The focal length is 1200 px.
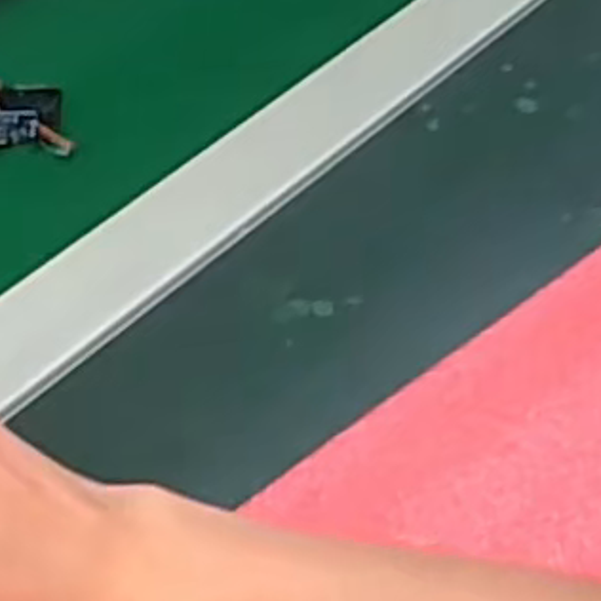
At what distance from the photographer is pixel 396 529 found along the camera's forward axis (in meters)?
0.401

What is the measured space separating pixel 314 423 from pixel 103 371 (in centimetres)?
8.1

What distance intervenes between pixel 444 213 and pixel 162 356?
0.469ft

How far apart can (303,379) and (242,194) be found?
0.284 feet

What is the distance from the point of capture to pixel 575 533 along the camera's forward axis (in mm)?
413

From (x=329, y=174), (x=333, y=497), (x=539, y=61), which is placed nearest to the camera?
(x=333, y=497)

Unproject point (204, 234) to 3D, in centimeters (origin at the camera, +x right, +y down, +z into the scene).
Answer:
(-3.9, -2.6, 47.9)

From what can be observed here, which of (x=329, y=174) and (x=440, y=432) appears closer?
(x=440, y=432)

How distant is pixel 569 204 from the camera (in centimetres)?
52.8

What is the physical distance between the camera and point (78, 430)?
1.403 ft

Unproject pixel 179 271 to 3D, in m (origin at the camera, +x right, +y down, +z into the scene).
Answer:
(-0.047, -0.012, 0.467)

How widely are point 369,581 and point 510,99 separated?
1.048 feet

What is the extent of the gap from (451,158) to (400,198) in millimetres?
38

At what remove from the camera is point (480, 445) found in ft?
1.399

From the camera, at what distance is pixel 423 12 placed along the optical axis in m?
0.585

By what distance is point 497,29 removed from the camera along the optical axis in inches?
23.06

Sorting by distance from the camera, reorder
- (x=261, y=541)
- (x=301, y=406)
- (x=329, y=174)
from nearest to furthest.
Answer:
1. (x=261, y=541)
2. (x=301, y=406)
3. (x=329, y=174)

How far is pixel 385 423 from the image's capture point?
16.68 inches

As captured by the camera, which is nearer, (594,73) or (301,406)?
(301,406)

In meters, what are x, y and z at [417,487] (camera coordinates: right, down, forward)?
(0.039, 0.063, 0.410)

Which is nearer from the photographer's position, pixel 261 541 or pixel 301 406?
pixel 261 541

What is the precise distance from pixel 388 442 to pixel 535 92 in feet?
0.725

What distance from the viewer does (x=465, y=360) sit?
44.6 cm
